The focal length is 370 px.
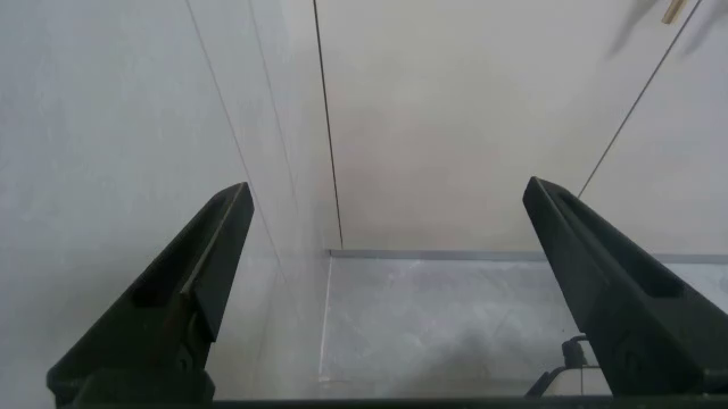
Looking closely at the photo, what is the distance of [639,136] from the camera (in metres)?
0.511

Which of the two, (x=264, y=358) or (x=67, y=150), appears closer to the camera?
(x=67, y=150)

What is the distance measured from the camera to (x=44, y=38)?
0.110 m

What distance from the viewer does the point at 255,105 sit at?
28.4 cm

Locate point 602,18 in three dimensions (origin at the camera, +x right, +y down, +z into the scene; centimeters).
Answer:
(25.1, -19.7, 38.3)

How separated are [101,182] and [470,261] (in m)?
0.779

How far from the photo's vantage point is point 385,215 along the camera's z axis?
2.156 feet

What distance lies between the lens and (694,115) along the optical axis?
0.485 metres

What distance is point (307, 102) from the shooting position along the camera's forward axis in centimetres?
46.2

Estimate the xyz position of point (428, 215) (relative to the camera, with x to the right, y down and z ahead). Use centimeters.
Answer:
(11.6, 1.4, 65.3)

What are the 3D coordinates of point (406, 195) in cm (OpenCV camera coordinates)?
(7.4, -1.9, 61.3)

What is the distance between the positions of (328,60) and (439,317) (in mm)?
540

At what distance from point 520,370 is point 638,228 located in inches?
13.72

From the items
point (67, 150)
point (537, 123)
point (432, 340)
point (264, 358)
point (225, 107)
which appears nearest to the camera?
point (67, 150)

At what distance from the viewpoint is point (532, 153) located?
0.536m

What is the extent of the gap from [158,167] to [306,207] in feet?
1.121

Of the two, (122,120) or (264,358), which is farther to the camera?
(264,358)

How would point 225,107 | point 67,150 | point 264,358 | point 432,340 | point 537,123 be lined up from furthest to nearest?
point 432,340 → point 537,123 → point 264,358 → point 225,107 → point 67,150

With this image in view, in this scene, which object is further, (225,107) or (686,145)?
(686,145)

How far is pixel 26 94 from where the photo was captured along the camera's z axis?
108mm

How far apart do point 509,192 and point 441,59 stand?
27.3cm

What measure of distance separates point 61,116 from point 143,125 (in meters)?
0.037

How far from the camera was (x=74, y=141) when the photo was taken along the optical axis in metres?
0.121
